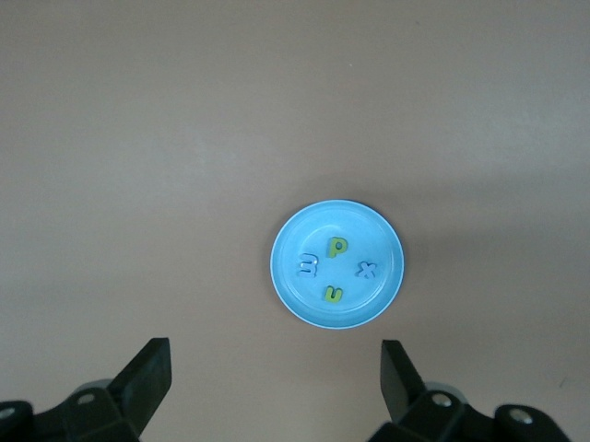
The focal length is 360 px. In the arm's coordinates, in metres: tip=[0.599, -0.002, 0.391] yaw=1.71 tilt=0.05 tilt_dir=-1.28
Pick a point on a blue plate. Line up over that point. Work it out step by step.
Blue plate: pixel (336, 257)
Spot straight below the gripper: (305, 240)
Offset right in the image ≈ 0.049 m
Offset up in the image ≈ -0.028 m
Image right, in the arm's axes = (cos(yaw), sin(yaw)) = (cos(1.71), sin(1.71)) = (-0.139, 0.990)
Image up, in the arm's axes = (-sin(yaw), cos(yaw)) = (-0.990, -0.139)
Move = offset right · image right + offset up · image up = 0.049 · (-0.139, 0.990) + (-0.028) · (-0.990, -0.139) = (0.021, 0.052) m
New position = tip + move = (0.599, -0.002) + (0.021, 0.052) = (0.620, 0.050) m
Distance to move = √(0.021² + 0.052²) = 0.056 m
Lined up before the move (within 0.02 m)? 0.056 ≥ 0.02, so no
